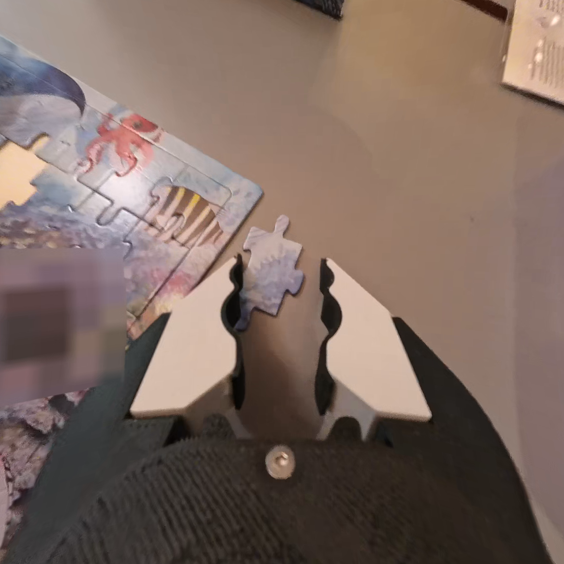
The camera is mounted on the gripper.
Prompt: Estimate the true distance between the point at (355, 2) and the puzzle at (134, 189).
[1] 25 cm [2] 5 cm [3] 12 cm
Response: [1] 25 cm

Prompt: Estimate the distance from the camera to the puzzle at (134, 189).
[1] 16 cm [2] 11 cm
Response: [1] 16 cm

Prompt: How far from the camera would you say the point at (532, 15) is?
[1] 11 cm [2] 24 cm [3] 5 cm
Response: [2] 24 cm

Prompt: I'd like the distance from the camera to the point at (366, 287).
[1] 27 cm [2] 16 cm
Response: [2] 16 cm

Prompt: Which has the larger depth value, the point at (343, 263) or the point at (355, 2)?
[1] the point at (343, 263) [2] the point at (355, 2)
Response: [2] the point at (355, 2)

